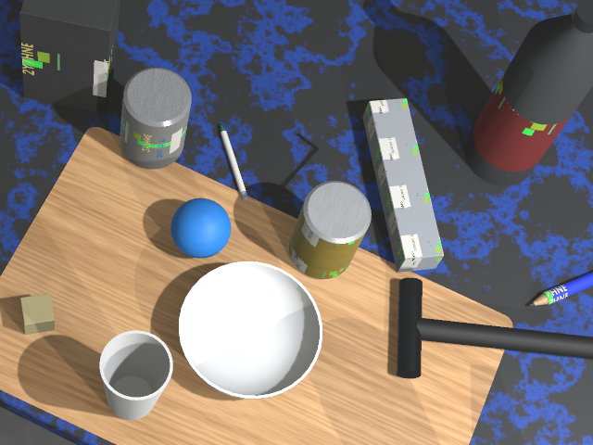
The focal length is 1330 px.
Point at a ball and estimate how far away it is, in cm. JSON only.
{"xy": [200, 228], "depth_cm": 143.3}
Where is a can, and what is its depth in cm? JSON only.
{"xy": [329, 229], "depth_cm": 140.5}
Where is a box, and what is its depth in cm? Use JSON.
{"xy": [69, 51], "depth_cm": 143.0}
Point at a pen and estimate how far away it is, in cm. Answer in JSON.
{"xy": [233, 164], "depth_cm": 153.4}
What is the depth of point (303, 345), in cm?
144.6
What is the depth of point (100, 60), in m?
1.44
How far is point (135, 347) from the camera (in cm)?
135.3
